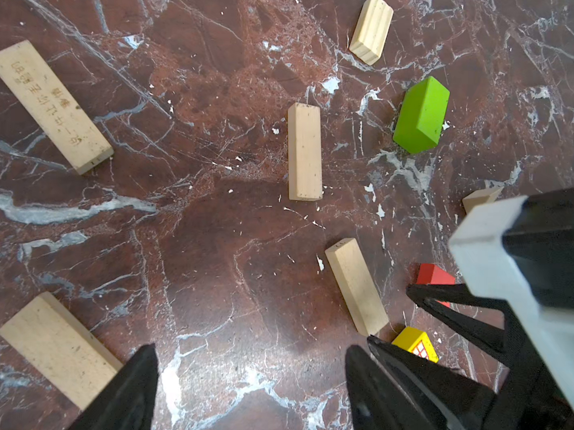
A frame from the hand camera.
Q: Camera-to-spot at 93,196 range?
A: 16.5 centimeters
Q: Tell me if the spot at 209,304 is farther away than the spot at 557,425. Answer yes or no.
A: yes
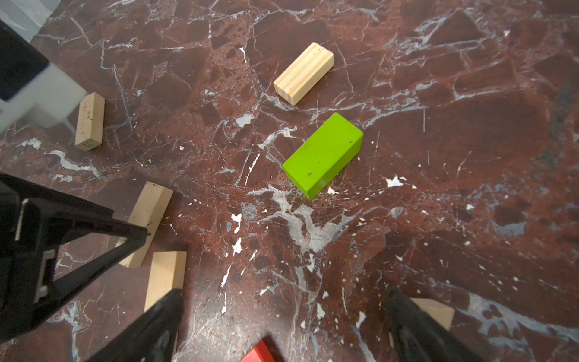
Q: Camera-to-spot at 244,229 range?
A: 18.6 centimeters
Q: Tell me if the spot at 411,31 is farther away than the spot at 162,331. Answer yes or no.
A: yes
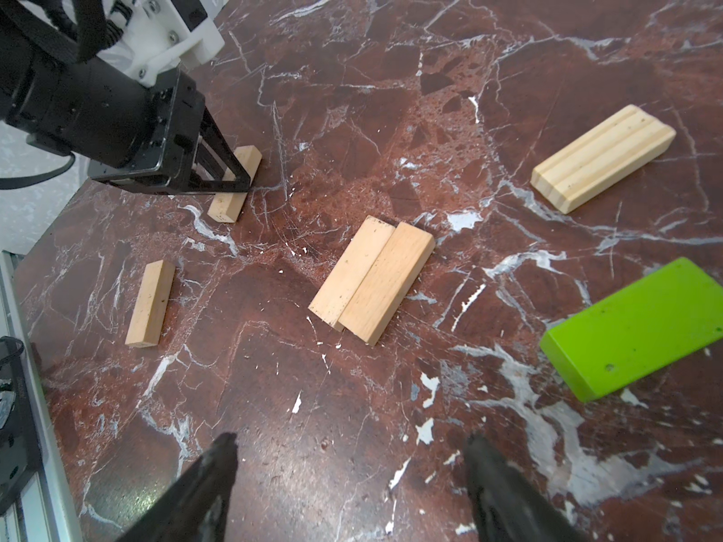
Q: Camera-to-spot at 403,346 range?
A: 18.9 centimeters
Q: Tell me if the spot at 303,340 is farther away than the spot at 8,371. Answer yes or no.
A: no
